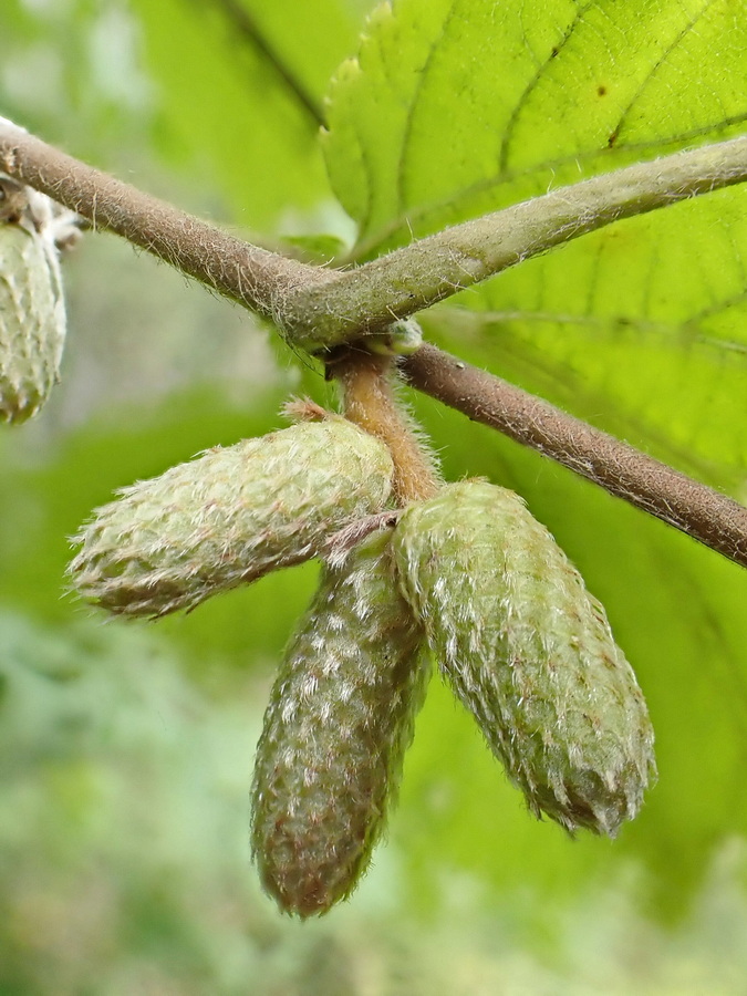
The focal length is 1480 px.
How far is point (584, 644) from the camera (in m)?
0.06
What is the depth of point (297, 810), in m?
0.06
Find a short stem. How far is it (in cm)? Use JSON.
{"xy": [386, 422], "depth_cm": 7.0}
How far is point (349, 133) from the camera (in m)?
0.08
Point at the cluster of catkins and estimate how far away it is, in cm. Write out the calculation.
Pixel: (384, 641)
Opposite edges: (127, 490), (645, 787)
Size in pixels = √((645 − 127)² + (787 − 490)²) = 597 px
Real size ≈ 2.4 cm
Depth = focal length × real size / size in pixels = 1480 × 2.4 / 597 = 5.9 cm
